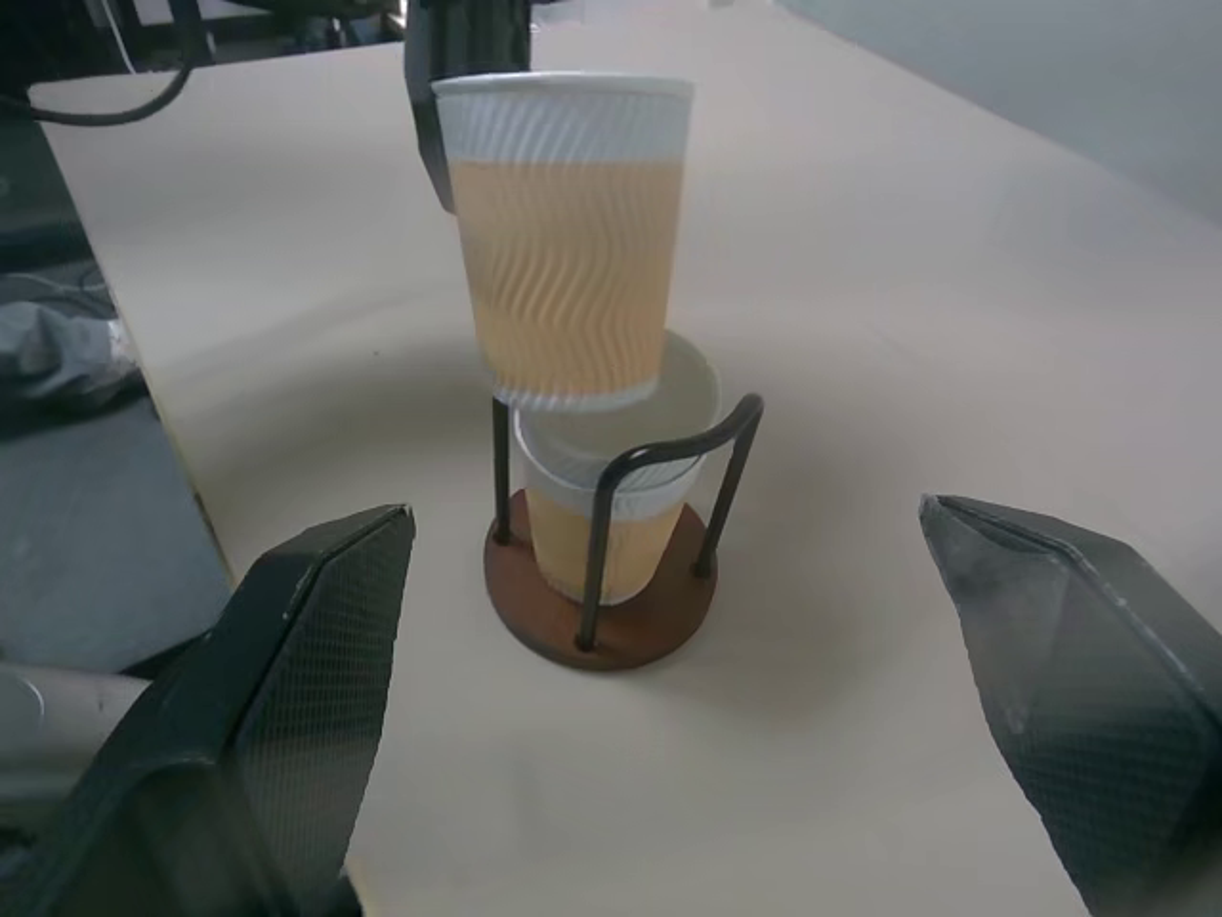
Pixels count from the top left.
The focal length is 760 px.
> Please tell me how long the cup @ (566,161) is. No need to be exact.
I'd say 9 centimeters.
